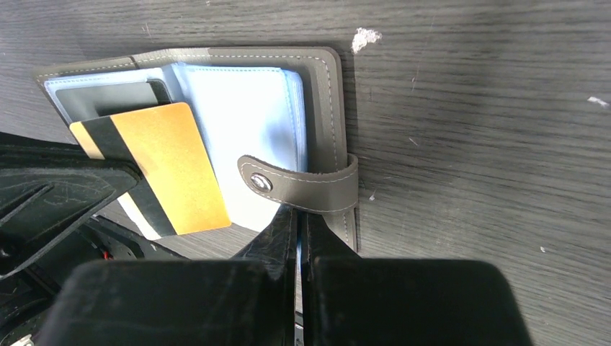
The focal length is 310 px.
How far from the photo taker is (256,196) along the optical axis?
0.160 metres

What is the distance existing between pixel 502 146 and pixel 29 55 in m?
0.293

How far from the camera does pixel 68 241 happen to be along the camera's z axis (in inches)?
14.30

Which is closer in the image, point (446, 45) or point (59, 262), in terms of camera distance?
point (446, 45)

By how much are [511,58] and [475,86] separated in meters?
0.011

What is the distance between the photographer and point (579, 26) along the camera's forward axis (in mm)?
72

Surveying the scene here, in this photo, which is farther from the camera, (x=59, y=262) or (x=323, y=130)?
(x=59, y=262)

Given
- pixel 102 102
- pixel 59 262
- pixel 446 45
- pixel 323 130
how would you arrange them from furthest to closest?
pixel 59 262 > pixel 102 102 > pixel 323 130 > pixel 446 45

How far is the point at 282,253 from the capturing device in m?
0.086

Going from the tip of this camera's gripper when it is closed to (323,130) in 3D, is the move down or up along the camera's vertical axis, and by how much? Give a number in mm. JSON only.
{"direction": "up", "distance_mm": 34}

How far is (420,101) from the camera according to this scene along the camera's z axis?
0.329 ft

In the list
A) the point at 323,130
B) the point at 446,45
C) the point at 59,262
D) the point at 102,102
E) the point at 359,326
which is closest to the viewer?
the point at 359,326

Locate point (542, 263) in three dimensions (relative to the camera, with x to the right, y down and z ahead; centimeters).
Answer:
(8.4, 3.2, 11.1)

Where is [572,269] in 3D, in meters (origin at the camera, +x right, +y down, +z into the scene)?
(0.091, 0.033, 0.106)

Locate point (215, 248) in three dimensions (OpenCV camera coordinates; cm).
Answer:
(-7.2, 5.8, 24.4)

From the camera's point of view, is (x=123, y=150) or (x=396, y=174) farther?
(x=123, y=150)

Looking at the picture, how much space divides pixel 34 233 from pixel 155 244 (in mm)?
158

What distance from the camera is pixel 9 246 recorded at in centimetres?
15.6

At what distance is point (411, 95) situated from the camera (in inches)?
3.95

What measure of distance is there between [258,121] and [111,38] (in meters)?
0.100

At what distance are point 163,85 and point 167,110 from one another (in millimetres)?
12

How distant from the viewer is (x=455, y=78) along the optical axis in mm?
91

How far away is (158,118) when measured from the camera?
0.483 feet

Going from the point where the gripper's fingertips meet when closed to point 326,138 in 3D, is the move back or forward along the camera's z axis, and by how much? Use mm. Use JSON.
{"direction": "back", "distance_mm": 28}

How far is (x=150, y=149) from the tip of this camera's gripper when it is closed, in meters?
0.083

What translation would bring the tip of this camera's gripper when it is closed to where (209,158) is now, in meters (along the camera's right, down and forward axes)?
(-0.048, -0.025, 0.013)

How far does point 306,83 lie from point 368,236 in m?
0.077
